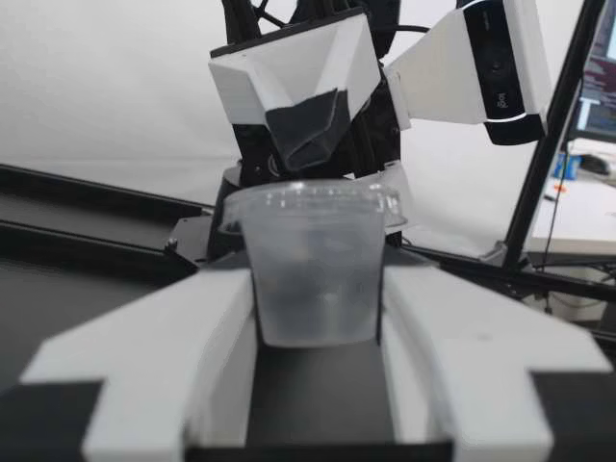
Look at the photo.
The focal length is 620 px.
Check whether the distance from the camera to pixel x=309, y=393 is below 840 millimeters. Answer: Yes.
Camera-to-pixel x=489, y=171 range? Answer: 809 millimeters.
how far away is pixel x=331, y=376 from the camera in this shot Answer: 470 millimeters.
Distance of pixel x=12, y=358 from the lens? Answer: 405 millimeters.
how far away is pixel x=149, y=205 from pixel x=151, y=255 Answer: 161 millimeters.
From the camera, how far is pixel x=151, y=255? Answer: 566 millimeters.
